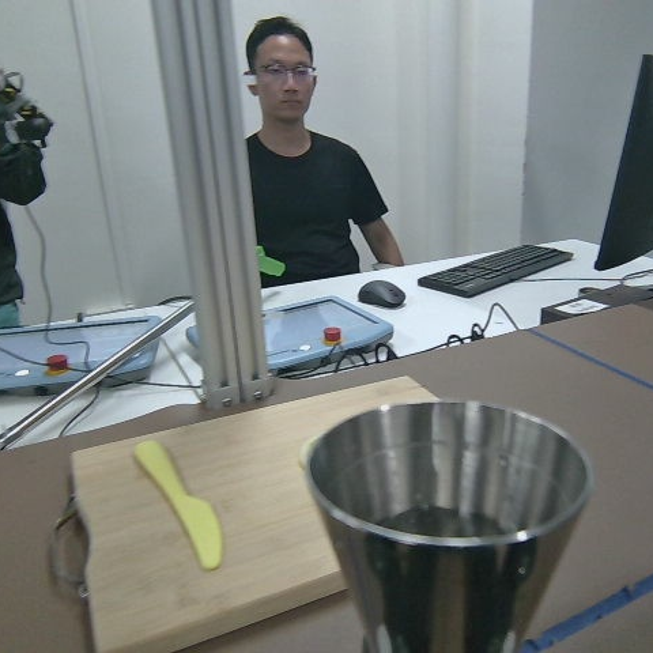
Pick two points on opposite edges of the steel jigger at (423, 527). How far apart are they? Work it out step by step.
Physical size ≈ 4.8 cm
Edges: (325, 527), (574, 527)
Size in pixels = 574 - 325 = 249 px
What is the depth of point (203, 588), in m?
0.39
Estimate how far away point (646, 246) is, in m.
1.10
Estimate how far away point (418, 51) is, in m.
2.62
